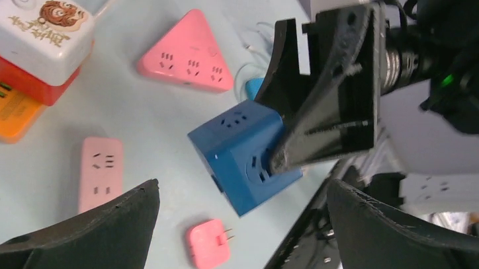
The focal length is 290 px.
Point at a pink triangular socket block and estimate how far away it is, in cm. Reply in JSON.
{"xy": [184, 61], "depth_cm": 42.6}
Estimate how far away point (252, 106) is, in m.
0.222
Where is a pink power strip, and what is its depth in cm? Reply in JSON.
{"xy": [102, 149], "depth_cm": 34.1}
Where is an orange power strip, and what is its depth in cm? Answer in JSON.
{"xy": [2, 112], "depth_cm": 29.0}
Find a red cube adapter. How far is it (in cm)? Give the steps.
Position in the image: (207, 238)
Edges: (202, 223), (216, 265)
Span in pixels = sqrt((216 - 202)^2 + (265 - 223)^2) = 44 px
Real span ≈ 6.5 cm
Distance from the camera = focal length * real span / span in pixels = 290 * 6.5 / 44 = 42.8 cm
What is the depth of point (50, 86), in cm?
26.9
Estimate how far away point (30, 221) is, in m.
0.309
